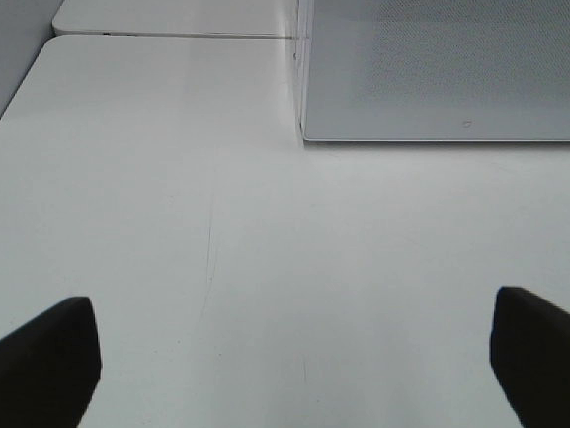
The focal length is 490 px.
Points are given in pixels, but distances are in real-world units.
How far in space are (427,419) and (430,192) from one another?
22.8 cm

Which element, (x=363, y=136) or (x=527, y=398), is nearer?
(x=527, y=398)

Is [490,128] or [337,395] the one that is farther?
[490,128]

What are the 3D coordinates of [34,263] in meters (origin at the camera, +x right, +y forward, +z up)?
(-0.222, 0.442, -0.043)

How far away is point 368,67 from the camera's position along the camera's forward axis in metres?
0.455

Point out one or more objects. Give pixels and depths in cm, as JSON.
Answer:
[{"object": "microwave", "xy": [451, 63], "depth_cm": 45.9}]

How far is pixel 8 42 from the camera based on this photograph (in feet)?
1.927

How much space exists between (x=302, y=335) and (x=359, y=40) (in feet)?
0.864

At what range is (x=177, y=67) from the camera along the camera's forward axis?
2.111 feet

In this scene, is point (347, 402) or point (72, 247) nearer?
point (347, 402)

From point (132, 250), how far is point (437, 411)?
0.942 feet

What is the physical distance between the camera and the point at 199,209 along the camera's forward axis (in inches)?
19.13

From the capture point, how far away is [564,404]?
0.309 feet

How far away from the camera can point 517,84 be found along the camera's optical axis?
47.9 cm

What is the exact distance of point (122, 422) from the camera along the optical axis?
1.170 feet

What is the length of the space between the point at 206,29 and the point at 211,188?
0.320 m

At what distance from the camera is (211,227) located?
0.471 metres

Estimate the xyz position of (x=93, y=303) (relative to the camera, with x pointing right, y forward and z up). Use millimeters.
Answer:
(-160, 416, -75)
